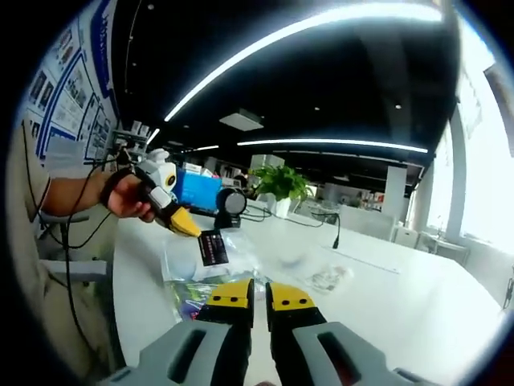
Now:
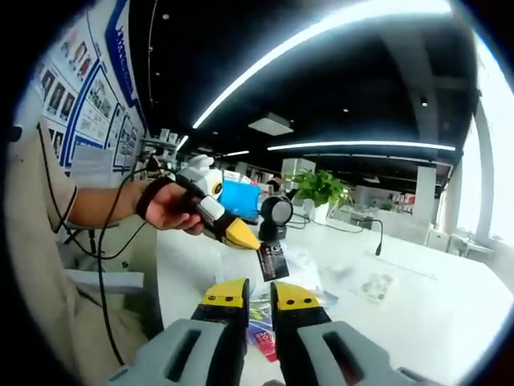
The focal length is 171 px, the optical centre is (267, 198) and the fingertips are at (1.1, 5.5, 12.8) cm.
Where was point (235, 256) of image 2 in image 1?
[179, 242]
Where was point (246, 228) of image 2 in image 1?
[188, 216]
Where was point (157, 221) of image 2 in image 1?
[117, 209]
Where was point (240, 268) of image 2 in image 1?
[183, 254]
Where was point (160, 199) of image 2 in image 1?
[119, 188]
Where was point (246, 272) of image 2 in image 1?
[188, 257]
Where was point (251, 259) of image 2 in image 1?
[193, 245]
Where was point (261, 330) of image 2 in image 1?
[197, 310]
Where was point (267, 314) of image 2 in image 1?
[205, 296]
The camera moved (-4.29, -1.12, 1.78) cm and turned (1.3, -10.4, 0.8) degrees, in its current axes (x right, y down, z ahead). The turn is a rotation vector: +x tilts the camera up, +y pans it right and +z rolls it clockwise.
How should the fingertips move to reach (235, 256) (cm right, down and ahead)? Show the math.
Same point in image 1: (179, 242)
Lens distortion: too large to triangulate
Estimated depth ≈ 20.4 cm
Right of the camera ≈ -4.0 cm
Down from the camera ≈ 7.3 cm
From the fingertips = (right, down, depth) - fingertips = (-4.0, 7.3, 20.4) - (1.1, 5.5, 12.8) = (-5.1, 1.8, 7.6) cm
Between the fingers? no
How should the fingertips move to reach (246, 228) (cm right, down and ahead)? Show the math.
Same point in image 1: (188, 216)
Lens distortion: too large to triangulate
Estimated depth ≈ 21.0 cm
Right of the camera = (x - centre x) × depth / focal length = (246 - 267) × 21.0 / 171 = -2.6 cm
Down from the camera = (y - centre y) × depth / focal length = (228 - 198) × 21.0 / 171 = 3.7 cm
From the fingertips = (right, down, depth) - fingertips = (-2.6, 3.7, 21.0) - (1.1, 5.5, 12.8) = (-3.7, -1.8, 8.2) cm
Between the fingers? no
